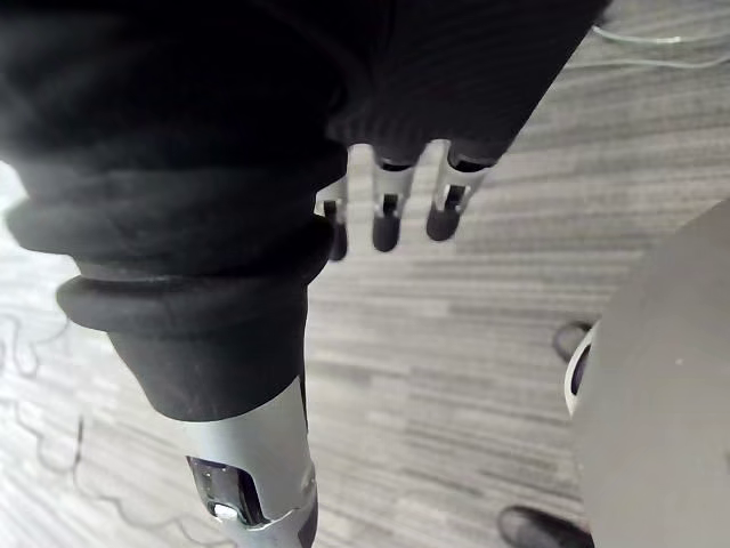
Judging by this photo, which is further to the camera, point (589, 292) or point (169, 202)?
point (589, 292)

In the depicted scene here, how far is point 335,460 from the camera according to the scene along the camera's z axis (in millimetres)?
754

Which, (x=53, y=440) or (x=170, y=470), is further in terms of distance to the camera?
(x=53, y=440)

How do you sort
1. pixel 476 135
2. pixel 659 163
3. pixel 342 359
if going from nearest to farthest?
1. pixel 476 135
2. pixel 659 163
3. pixel 342 359

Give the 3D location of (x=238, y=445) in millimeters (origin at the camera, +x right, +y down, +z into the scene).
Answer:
(-25, 33, 73)

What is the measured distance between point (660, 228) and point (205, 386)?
70.1 centimetres

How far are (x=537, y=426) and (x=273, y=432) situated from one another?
0.646 meters

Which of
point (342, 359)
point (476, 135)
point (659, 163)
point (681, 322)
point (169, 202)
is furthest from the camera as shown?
point (342, 359)

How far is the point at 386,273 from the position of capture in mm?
744

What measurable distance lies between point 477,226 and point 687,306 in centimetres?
54.6

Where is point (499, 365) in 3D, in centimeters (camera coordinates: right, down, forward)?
(25.8, 14.4, 62.8)

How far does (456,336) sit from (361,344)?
20.5cm

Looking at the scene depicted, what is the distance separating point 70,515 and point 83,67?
5.448ft

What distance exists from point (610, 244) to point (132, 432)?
50.92 inches

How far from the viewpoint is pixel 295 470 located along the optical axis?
0.088m

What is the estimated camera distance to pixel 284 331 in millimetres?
67

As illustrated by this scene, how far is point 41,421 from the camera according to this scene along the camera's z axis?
131.7cm

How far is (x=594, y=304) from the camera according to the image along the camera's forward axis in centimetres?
57.2

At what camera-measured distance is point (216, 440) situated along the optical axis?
7.1 centimetres

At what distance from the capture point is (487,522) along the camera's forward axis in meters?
0.612

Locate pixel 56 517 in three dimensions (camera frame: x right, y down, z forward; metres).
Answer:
(-1.058, 0.813, 1.187)

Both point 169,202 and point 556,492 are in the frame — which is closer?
point 169,202

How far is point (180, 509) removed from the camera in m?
0.899
